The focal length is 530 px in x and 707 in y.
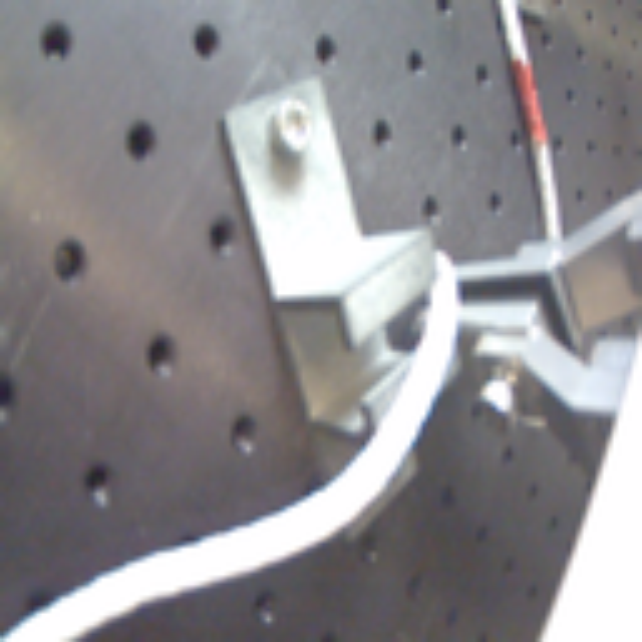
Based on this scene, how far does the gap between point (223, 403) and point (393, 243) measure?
1.83 inches

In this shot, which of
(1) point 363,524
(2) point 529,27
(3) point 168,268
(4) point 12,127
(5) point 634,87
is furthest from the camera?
(5) point 634,87

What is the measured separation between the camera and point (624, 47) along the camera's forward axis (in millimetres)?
256

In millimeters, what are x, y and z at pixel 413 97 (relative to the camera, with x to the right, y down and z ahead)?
(26, -51, 150)

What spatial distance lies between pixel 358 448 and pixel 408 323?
0.033 metres

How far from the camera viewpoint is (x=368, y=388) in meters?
0.125

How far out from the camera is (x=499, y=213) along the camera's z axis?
0.176m

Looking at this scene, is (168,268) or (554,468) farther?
(554,468)

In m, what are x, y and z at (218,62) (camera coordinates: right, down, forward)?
(-0.025, -0.045, 0.113)

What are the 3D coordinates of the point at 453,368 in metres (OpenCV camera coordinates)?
(0.029, 0.008, 0.119)

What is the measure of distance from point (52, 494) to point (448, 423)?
0.115m

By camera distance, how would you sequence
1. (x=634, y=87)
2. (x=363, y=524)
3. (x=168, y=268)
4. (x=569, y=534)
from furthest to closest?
(x=634, y=87) → (x=569, y=534) → (x=363, y=524) → (x=168, y=268)

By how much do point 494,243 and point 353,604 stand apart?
100 millimetres

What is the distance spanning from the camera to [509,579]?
185 mm

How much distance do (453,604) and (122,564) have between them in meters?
0.112

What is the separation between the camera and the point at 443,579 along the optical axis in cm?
16.2

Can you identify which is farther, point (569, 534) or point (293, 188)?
point (569, 534)

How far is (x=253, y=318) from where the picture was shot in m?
0.120

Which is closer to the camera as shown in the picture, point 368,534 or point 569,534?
point 368,534

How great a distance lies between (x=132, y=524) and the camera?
4.06 inches

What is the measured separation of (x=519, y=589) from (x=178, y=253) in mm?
163

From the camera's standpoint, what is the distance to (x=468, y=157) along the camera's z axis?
6.54 inches

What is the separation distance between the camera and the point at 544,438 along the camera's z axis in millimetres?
197
